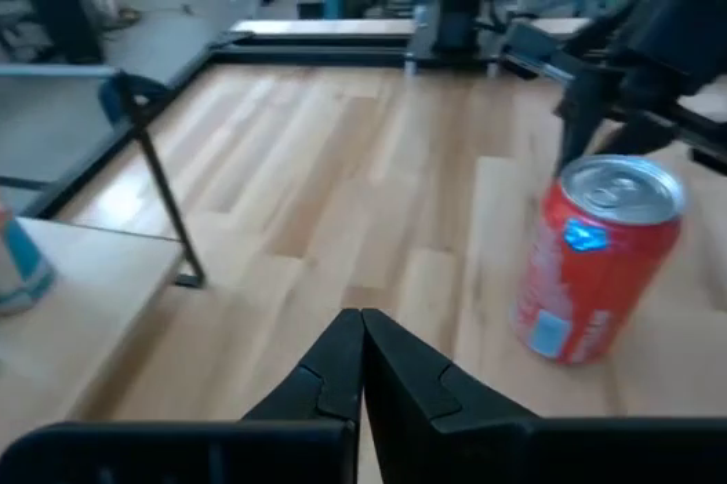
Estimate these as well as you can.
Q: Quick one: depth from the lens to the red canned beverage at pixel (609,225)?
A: ~21.1 cm
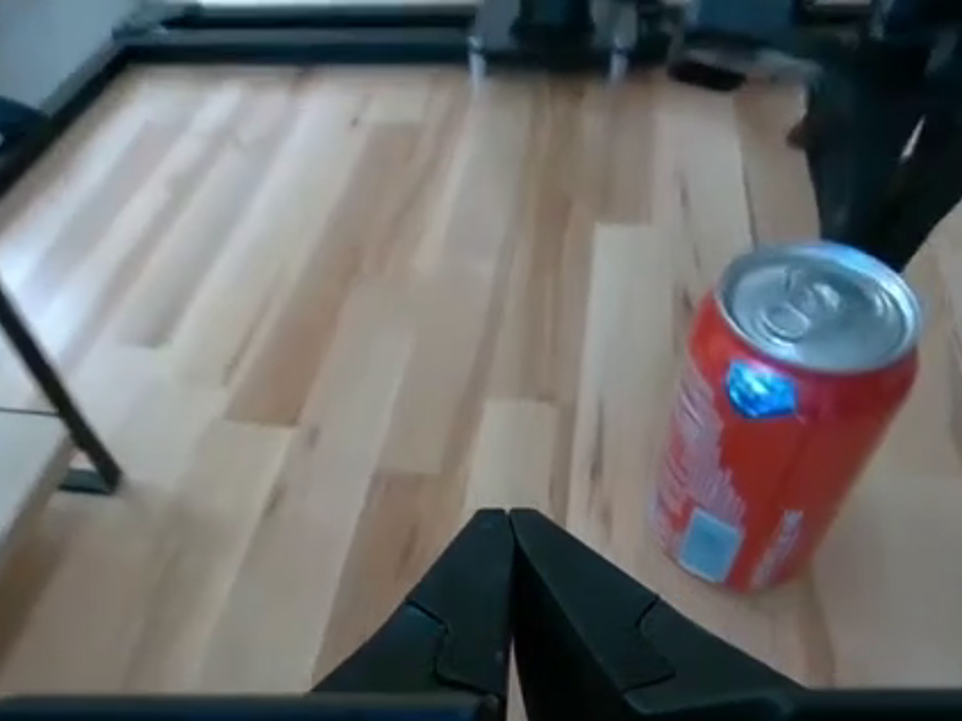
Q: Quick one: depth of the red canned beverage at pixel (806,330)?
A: ~20.5 cm
